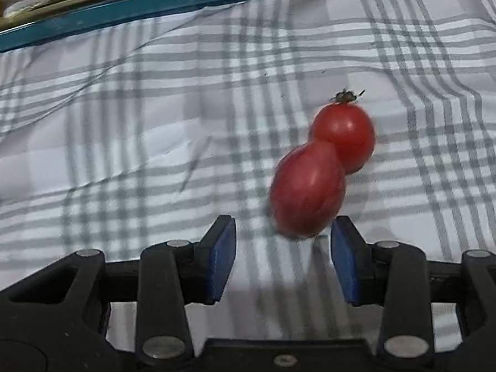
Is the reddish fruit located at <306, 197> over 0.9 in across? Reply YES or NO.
YES.
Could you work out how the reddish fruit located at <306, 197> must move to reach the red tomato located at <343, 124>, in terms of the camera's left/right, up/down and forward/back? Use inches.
0.7 in to the right, 1.3 in up, 0.7 in forward.
